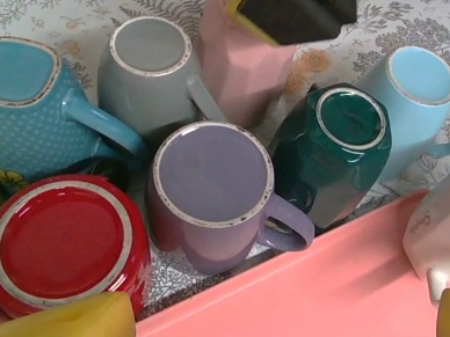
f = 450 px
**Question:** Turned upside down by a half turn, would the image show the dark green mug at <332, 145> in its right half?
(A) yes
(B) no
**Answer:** B

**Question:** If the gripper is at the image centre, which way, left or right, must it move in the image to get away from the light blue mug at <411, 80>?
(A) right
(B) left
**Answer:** B

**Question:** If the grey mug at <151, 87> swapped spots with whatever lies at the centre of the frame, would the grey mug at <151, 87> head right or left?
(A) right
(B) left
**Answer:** A

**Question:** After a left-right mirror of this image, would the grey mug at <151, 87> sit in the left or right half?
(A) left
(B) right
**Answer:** B

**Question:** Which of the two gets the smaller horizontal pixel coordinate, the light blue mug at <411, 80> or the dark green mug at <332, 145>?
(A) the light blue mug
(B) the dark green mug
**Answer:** B

